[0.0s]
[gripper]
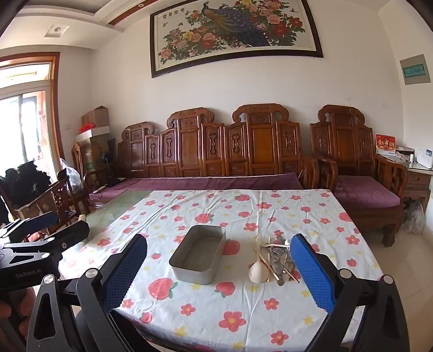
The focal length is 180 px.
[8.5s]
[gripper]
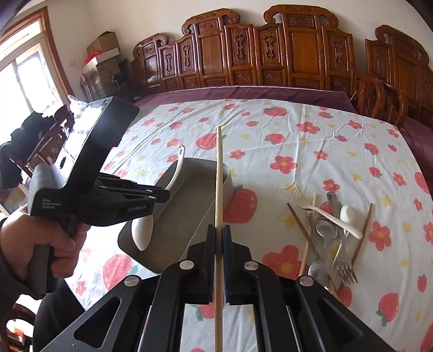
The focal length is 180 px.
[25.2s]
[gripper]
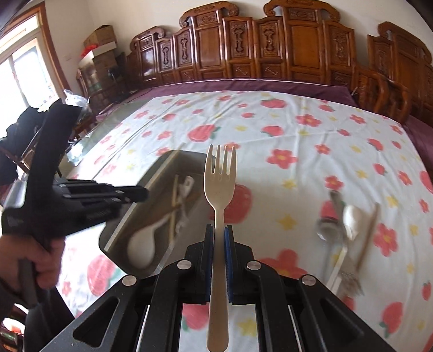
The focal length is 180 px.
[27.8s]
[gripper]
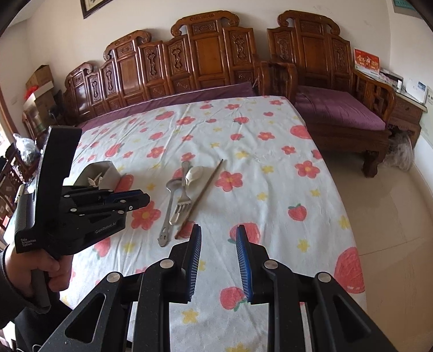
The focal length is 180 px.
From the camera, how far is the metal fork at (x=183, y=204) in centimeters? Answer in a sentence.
The distance between the lens and the metal fork at (x=183, y=204) is 31 cm.

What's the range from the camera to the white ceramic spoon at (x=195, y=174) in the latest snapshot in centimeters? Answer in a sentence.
The camera is separated from the white ceramic spoon at (x=195, y=174) in the latest snapshot by 36 cm.

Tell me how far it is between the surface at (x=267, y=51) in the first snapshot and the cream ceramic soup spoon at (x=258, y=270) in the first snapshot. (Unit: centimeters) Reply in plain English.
Straight-line distance, the surface at (x=267, y=51) in the first snapshot to the cream ceramic soup spoon at (x=258, y=270) in the first snapshot: 174 cm.

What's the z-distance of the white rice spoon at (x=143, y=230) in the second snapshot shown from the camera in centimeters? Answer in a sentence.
The camera sees the white rice spoon at (x=143, y=230) in the second snapshot shown at a depth of 21 cm.

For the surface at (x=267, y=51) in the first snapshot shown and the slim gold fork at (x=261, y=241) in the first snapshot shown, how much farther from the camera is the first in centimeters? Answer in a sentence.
From the camera, the surface at (x=267, y=51) in the first snapshot shown is more distant than the slim gold fork at (x=261, y=241) in the first snapshot shown by 78 cm.

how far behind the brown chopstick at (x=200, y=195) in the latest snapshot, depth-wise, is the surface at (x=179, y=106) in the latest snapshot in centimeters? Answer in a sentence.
Along the viewing axis, the surface at (x=179, y=106) in the latest snapshot lies beyond the brown chopstick at (x=200, y=195) in the latest snapshot by 37 cm.

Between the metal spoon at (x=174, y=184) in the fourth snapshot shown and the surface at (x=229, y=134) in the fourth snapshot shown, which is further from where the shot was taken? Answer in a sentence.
Measured from the camera, the farther of the surface at (x=229, y=134) in the fourth snapshot shown and the metal spoon at (x=174, y=184) in the fourth snapshot shown is the surface at (x=229, y=134) in the fourth snapshot shown.

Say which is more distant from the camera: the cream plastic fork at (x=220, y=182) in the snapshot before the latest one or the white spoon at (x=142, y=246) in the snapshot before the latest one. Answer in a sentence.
Of the cream plastic fork at (x=220, y=182) in the snapshot before the latest one and the white spoon at (x=142, y=246) in the snapshot before the latest one, the more distant from the viewpoint is the white spoon.

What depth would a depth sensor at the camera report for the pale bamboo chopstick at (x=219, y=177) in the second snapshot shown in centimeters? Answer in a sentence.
The range from the camera to the pale bamboo chopstick at (x=219, y=177) in the second snapshot shown is 16 cm.

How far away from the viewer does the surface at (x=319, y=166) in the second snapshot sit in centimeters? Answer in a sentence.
Relative to the camera, the surface at (x=319, y=166) in the second snapshot sits at a depth of 32 cm.

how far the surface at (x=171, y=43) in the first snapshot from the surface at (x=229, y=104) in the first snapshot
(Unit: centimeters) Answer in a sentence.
The real-world distance between the surface at (x=171, y=43) in the first snapshot and the surface at (x=229, y=104) in the first snapshot is approximately 102 cm.

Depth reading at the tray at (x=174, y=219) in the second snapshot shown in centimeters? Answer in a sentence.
The depth of the tray at (x=174, y=219) in the second snapshot shown is 30 cm.

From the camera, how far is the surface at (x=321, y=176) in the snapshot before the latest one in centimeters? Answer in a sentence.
The image puts the surface at (x=321, y=176) in the snapshot before the latest one at a depth of 27 cm.

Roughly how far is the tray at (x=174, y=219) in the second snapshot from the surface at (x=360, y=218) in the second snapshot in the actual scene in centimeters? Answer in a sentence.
Measured in 3D, the distance from the tray at (x=174, y=219) in the second snapshot to the surface at (x=360, y=218) in the second snapshot is 33 cm.

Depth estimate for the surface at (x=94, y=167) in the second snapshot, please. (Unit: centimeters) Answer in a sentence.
Judging by eye, the surface at (x=94, y=167) in the second snapshot is 11 cm from the camera.

